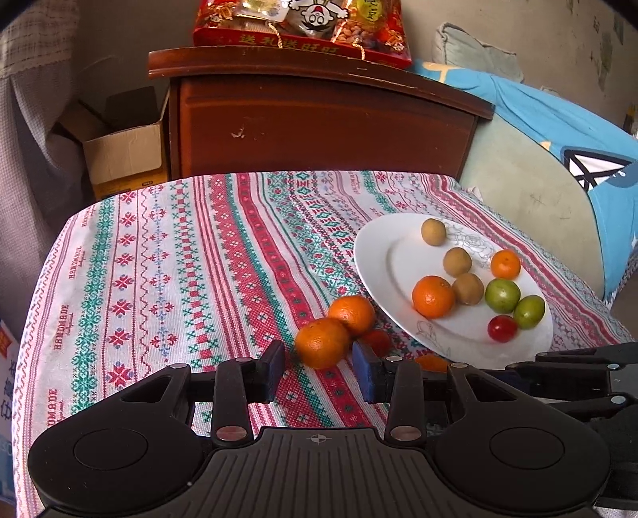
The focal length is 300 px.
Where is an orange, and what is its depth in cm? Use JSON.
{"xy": [433, 294], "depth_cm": 19.7}
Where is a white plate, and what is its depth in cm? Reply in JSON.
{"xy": [393, 256], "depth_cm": 26.0}
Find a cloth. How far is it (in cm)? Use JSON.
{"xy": [198, 270], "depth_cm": 21.8}
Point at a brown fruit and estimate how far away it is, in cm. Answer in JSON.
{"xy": [468, 288], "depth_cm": 21.5}
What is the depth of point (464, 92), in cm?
33.2
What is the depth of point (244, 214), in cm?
28.1
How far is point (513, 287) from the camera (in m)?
0.213
